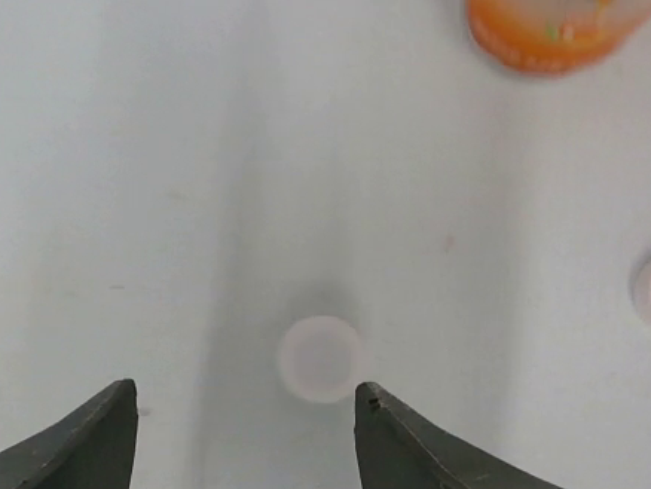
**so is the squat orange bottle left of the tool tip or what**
nope

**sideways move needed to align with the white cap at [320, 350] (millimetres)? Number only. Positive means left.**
-30

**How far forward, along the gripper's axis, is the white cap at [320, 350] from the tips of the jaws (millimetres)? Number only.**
59

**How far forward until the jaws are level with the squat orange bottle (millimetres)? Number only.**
117

